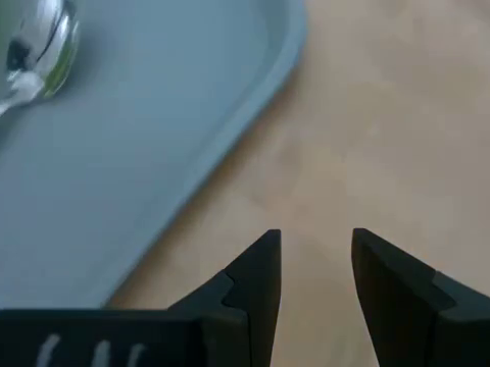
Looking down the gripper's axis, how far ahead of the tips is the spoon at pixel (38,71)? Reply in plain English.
Moving straight along its axis, the tool tip reaches the level of the spoon at pixel (38,71) after 9.6 cm.
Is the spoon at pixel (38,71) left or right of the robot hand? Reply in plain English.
Relative to my fingers, the spoon at pixel (38,71) is on my left.
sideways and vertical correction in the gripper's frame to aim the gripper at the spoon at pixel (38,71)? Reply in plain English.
Aligning the claw with the spoon at pixel (38,71) in the gripper frame takes 14.6 cm left and 5.1 cm up.
